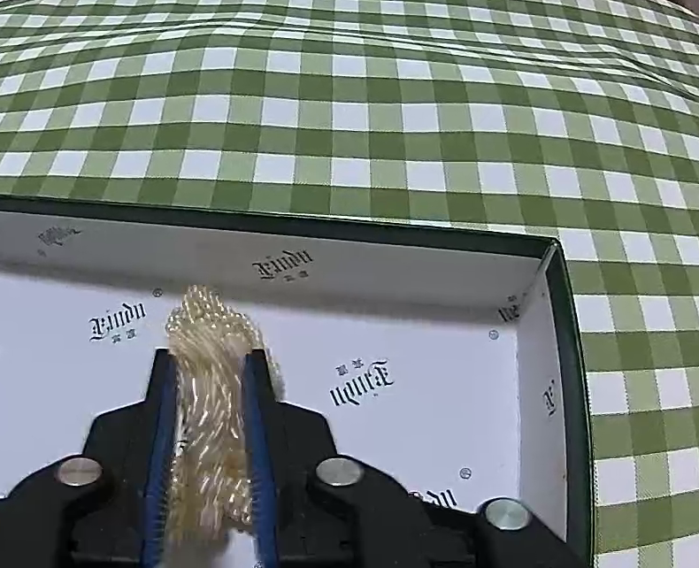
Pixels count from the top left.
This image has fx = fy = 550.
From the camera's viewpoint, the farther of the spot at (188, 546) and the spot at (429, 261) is the spot at (429, 261).
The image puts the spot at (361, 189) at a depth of 0.200 m.
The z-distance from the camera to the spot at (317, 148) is 0.208 m.
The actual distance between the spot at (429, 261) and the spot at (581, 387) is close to 0.055 m.
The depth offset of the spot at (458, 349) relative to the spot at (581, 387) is 0.041 m.
